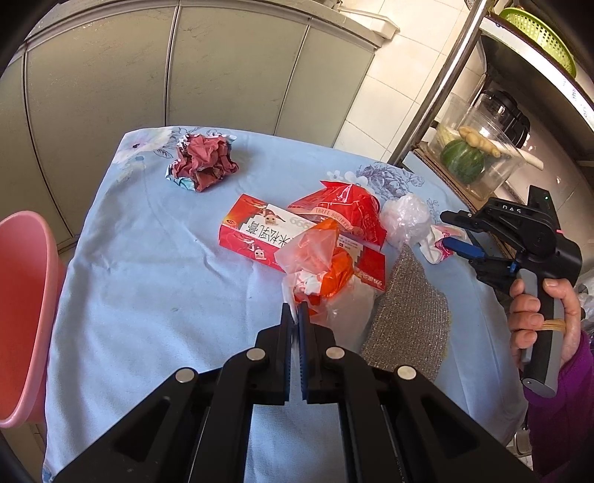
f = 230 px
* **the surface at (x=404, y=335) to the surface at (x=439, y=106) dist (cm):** 44
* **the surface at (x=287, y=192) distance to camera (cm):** 24
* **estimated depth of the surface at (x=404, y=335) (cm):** 16
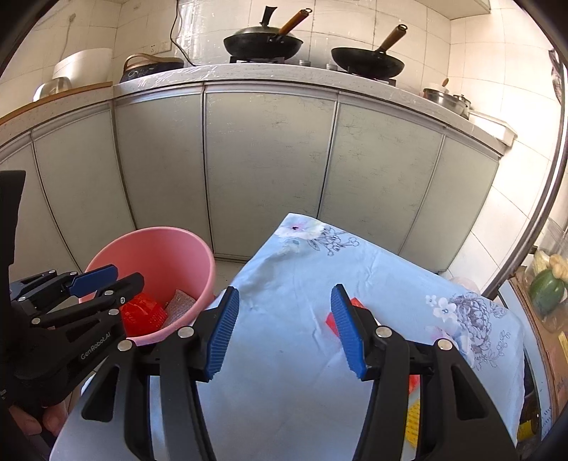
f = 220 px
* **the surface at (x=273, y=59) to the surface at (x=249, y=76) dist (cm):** 28
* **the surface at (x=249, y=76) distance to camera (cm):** 48
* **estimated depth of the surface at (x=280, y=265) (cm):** 31
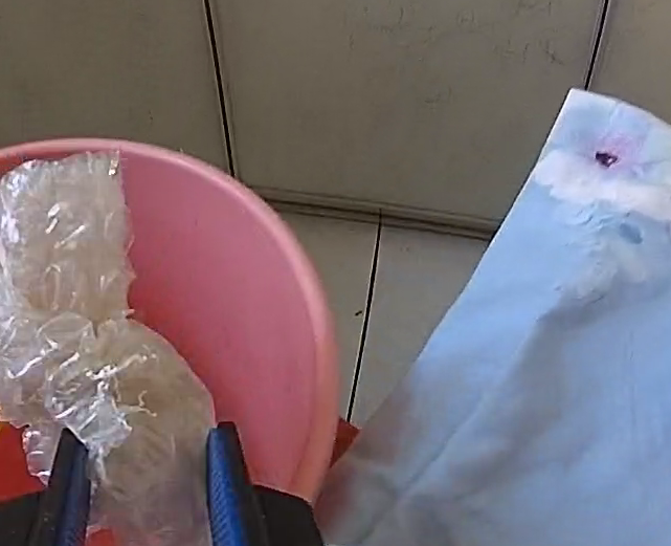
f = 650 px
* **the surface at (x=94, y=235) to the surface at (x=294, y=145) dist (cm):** 64
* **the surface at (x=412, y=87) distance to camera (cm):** 66
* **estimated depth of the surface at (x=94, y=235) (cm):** 13
